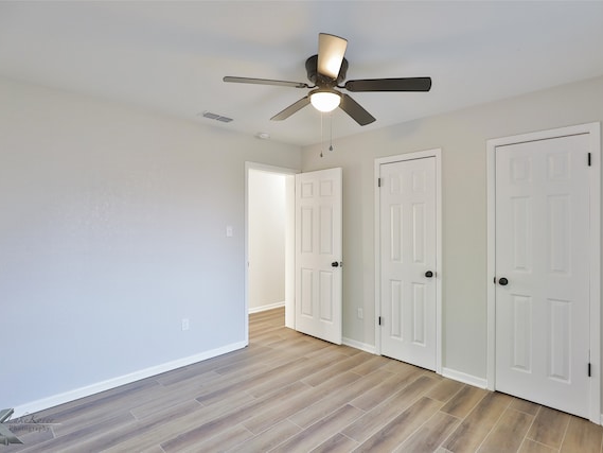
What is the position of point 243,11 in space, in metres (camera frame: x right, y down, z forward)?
(-0.30, -1.12, 1.73)

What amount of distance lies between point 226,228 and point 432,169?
2305 millimetres

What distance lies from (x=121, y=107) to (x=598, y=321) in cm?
425

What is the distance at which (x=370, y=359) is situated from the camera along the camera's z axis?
3.54 metres

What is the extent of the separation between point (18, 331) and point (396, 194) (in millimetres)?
3474

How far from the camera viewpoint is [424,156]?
3.26 m

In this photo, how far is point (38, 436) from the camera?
2.32m

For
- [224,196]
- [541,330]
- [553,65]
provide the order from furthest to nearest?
[224,196], [541,330], [553,65]

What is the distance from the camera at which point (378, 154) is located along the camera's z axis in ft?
12.0

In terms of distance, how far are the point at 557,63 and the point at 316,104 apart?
167 centimetres

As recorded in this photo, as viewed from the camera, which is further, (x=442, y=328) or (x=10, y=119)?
(x=442, y=328)

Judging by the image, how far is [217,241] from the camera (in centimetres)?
372

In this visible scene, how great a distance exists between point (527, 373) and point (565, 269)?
2.98 ft

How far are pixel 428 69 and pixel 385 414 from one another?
2.56 metres

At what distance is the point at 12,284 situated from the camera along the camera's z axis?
8.30 feet

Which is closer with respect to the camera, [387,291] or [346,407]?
[346,407]

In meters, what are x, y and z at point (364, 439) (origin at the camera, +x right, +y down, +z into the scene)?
(0.42, 1.43, 2.20)

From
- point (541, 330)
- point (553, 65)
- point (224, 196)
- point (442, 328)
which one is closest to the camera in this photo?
point (553, 65)

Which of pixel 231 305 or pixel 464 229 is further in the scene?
pixel 231 305

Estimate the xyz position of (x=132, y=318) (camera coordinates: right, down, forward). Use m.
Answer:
(-1.56, 0.86, 3.12)

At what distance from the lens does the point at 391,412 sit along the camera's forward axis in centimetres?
252

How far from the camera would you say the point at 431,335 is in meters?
3.21

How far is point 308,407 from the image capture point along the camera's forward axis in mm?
2596
